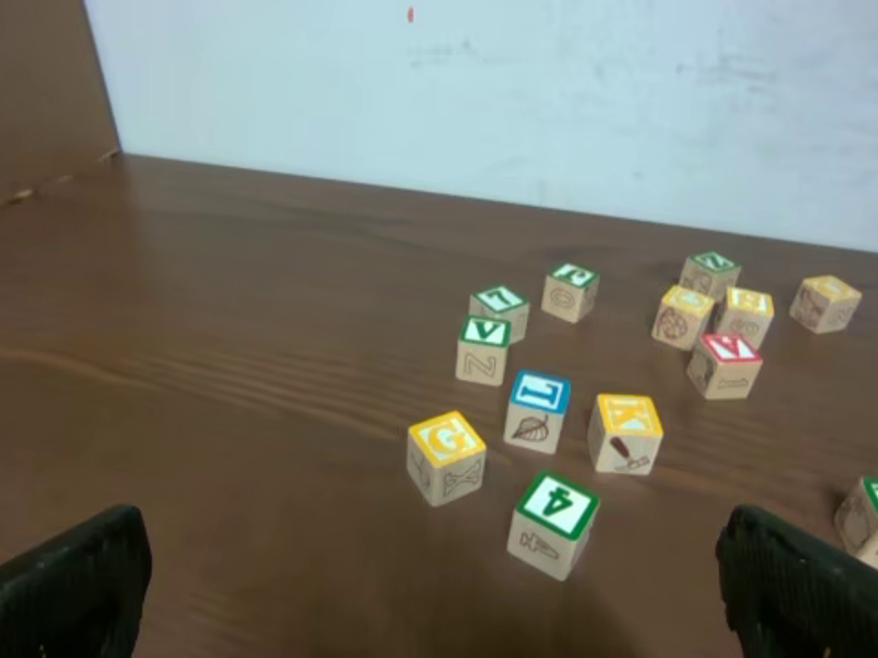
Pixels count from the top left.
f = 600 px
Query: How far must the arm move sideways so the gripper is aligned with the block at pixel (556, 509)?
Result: right by 5.7 cm
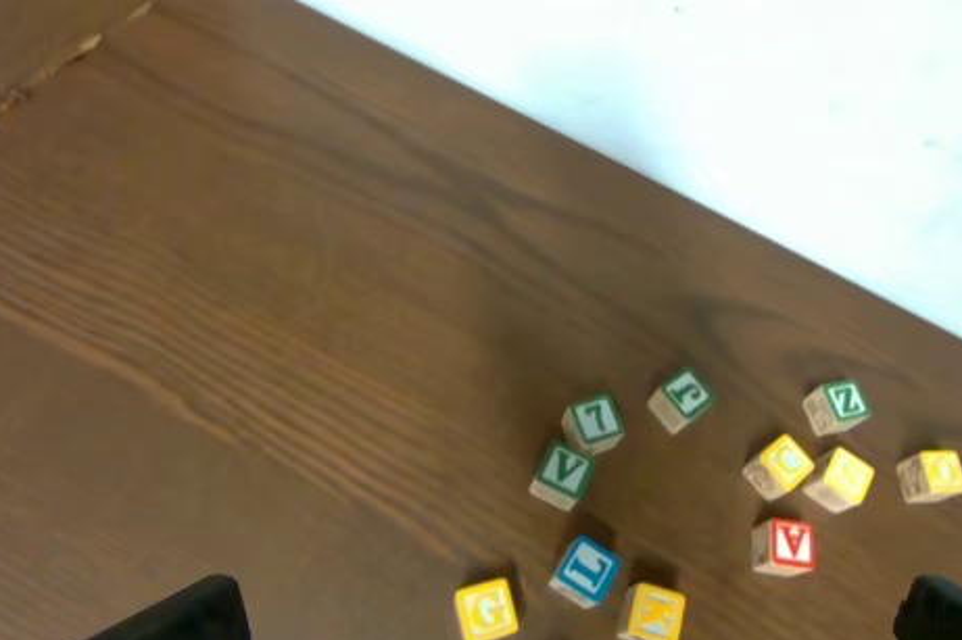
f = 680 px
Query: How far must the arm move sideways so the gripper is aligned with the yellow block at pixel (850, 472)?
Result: right by 19.2 cm
